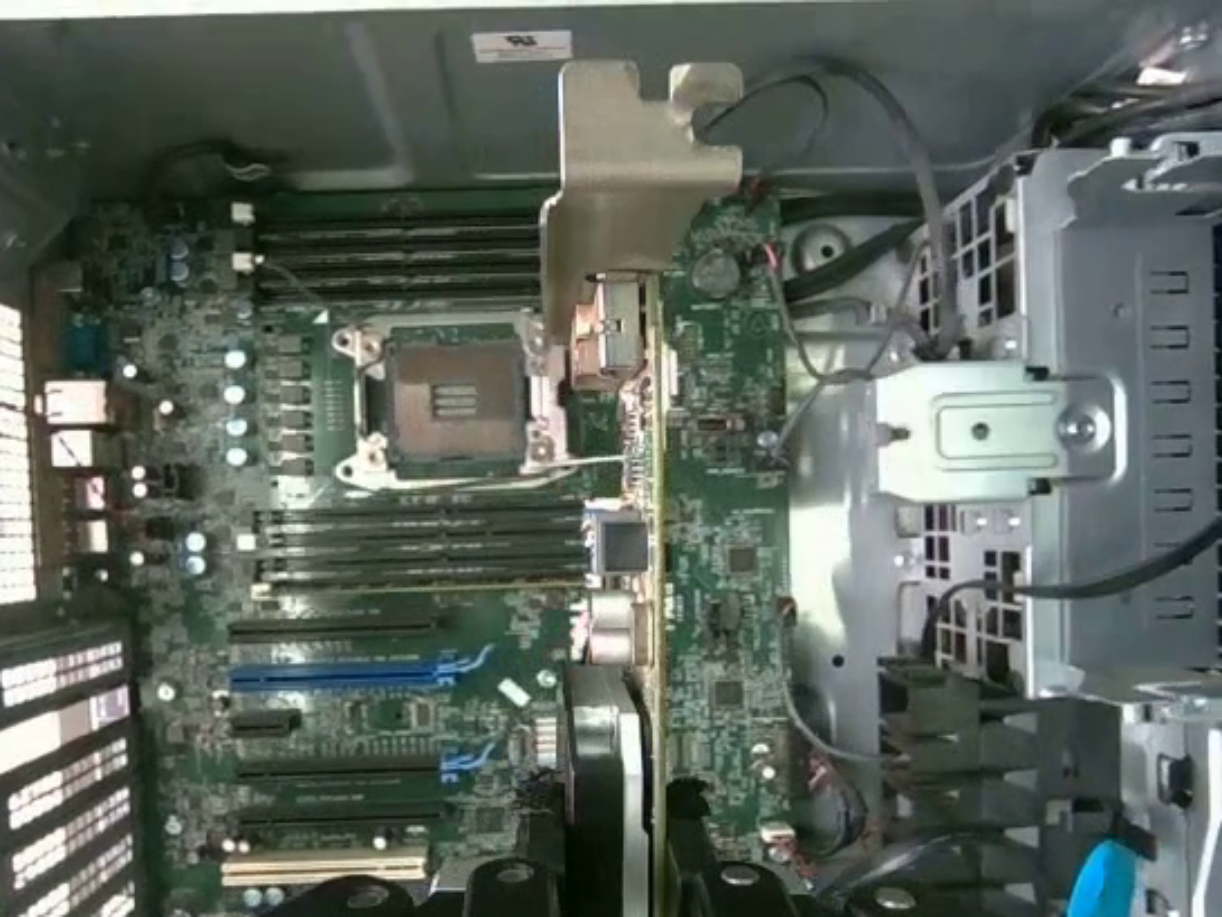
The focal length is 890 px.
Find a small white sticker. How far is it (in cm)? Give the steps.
Position in the image: (523, 45)
Opposite edges: (471, 48), (570, 45)
Apparent span = √((570 − 471)² + (48 − 45)²) = 99 px
Physical span ≈ 3.1 cm
Distance = focal length × physical span / apparent span = 890 × 3.1 / 99 = 27.9 cm
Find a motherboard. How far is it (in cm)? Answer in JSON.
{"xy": [411, 584], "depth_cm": 38.0}
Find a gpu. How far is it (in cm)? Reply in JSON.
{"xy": [611, 765], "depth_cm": 13.3}
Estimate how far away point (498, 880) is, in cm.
10.8
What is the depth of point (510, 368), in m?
0.38
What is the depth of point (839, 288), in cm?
40.0
